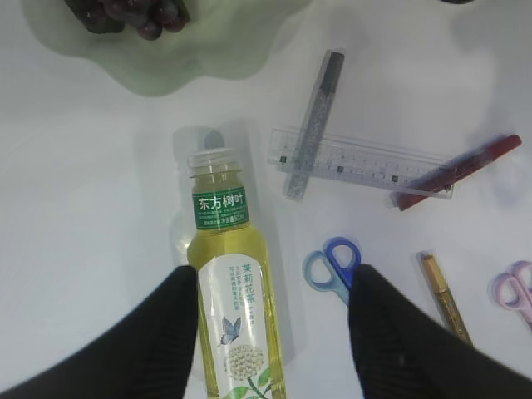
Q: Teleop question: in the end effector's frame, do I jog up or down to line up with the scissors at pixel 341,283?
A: down
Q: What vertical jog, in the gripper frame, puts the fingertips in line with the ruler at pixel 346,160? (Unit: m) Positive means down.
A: 0.035
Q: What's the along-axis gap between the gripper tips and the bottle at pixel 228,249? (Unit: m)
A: 0.152
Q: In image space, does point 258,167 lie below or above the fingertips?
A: above
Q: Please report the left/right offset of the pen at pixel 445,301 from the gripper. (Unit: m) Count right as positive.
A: 0.158
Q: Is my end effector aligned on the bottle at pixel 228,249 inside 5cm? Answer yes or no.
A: no
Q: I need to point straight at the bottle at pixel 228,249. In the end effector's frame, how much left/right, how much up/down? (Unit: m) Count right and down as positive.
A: (-0.030, 0.073)
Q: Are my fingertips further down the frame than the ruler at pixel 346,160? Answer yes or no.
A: yes
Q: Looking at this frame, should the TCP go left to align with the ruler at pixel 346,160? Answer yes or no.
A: no
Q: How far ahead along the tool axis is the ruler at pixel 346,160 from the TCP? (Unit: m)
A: 0.243
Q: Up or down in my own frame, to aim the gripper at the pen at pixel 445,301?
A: down
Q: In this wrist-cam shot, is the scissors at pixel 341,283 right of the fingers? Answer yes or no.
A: yes
